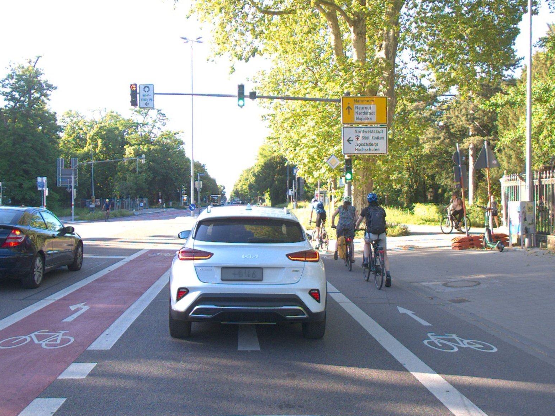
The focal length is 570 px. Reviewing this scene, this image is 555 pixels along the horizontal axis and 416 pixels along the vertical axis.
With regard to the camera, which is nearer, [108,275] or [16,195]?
[108,275]

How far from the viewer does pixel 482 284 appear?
10.8 meters

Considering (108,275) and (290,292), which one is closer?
(290,292)

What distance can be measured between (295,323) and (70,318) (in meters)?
3.19

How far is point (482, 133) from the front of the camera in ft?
251

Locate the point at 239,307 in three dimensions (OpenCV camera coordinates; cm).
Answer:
(-39, 98, 595)

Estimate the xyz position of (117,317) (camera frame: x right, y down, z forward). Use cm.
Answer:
(-216, 141, 771)

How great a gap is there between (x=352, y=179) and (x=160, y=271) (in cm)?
1370

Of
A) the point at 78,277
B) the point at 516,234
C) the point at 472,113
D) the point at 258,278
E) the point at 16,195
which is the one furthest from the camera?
the point at 472,113

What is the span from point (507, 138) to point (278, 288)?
48.0 ft

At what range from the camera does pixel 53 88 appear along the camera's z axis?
6161 centimetres

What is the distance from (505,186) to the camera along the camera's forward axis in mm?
19093

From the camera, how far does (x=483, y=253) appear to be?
50.7 ft

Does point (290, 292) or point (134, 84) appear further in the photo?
point (134, 84)

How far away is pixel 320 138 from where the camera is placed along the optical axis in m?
24.1

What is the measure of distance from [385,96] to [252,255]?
17.6 metres

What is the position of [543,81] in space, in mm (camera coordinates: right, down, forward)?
(7929, -3580, 17355)

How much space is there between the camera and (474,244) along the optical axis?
17.2 meters

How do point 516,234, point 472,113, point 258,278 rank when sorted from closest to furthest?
point 258,278
point 516,234
point 472,113

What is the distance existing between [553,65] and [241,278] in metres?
14.7

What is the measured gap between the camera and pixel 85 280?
37.1 ft

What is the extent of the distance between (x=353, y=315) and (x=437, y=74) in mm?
15466

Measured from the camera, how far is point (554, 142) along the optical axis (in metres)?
16.7
